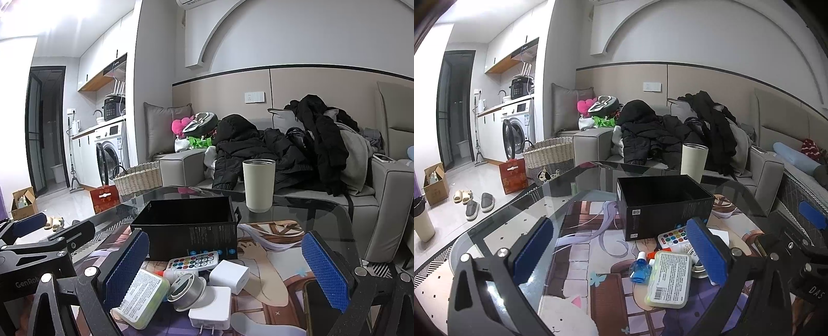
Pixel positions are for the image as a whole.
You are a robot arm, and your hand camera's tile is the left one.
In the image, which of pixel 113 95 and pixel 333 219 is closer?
pixel 333 219

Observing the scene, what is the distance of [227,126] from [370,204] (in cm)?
97.6

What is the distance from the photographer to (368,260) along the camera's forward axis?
55.7cm

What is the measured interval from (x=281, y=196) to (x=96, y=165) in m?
2.253

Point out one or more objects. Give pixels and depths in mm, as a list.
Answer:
- colour-button remote (194, 260): 264 mm
- open black box (186, 228): 270 mm
- cream tumbler (258, 185): 436 mm
- metal tin (185, 292): 176 mm
- green-edged white case (143, 296): 176 mm
- dark phone (317, 313): 141 mm

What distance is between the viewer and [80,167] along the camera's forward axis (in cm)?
238.5

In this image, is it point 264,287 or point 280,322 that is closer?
point 280,322

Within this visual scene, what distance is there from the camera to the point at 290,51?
1.221 m

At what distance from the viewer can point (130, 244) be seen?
0.089 m

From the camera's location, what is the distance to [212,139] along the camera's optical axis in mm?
1395

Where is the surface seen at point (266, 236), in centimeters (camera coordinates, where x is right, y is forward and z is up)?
(11.6, 33.7, -13.5)

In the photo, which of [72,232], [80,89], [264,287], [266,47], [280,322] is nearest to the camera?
[72,232]

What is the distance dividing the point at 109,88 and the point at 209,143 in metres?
2.201

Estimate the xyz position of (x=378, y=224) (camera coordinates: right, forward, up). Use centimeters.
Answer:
(74.6, 52.7, -24.0)

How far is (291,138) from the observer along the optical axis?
909 mm

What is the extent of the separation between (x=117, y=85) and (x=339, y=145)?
6.893 feet

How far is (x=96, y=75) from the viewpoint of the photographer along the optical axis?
2.045 metres

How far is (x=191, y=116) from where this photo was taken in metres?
1.753
